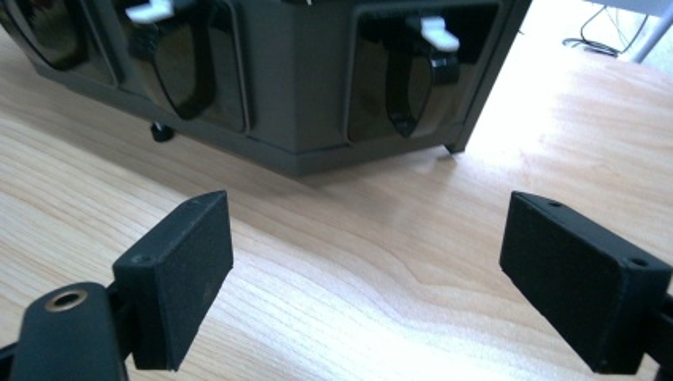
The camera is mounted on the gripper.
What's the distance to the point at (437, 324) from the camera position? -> The camera is 17.5 cm from the point at (437, 324).
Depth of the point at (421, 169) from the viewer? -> The camera is 24.6 cm from the point at (421, 169).
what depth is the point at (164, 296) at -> Estimated at 6.5 cm.
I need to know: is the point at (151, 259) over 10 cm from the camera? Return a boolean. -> False
